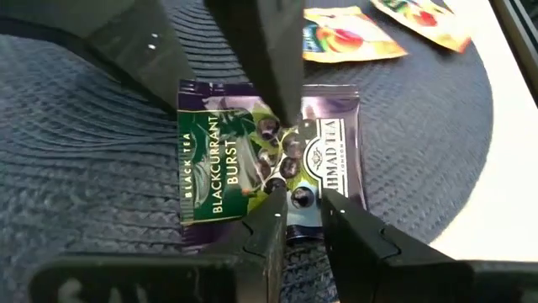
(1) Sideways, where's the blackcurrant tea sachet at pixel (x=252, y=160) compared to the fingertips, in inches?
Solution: 0.7 to the left
